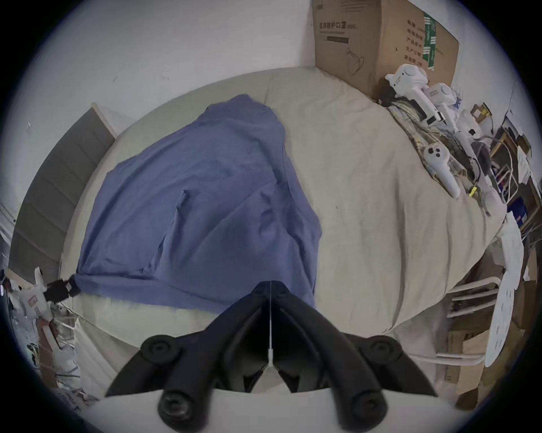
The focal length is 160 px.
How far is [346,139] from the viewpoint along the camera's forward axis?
0.280 metres

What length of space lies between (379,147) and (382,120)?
0.489 feet

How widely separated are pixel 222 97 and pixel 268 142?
423 mm

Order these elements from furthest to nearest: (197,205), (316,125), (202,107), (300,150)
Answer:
(202,107)
(316,125)
(300,150)
(197,205)

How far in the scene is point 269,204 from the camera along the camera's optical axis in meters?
0.222

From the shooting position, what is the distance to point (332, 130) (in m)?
0.300

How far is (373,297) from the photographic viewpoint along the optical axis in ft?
0.495

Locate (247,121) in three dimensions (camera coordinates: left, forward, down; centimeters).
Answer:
(5.7, 35.0, -23.7)

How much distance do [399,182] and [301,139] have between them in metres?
0.202

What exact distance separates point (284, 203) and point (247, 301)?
15.7 cm

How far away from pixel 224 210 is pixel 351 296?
20.3 centimetres

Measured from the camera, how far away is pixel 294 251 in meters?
0.186

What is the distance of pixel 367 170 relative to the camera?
237mm

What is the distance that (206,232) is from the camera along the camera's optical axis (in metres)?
0.214

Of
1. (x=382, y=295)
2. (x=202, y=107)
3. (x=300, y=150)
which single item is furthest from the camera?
(x=202, y=107)

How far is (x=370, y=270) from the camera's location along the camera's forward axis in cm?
16.6

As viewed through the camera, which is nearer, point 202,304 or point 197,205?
point 202,304

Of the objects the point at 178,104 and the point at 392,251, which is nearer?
the point at 392,251

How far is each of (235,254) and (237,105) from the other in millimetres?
443

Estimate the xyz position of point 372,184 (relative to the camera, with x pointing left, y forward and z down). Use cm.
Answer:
(-16.4, 22.3, -5.2)

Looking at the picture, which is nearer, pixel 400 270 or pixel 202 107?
pixel 400 270

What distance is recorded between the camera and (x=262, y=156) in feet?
0.897

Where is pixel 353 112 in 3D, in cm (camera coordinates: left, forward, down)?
(-22.5, 33.7, -28.3)
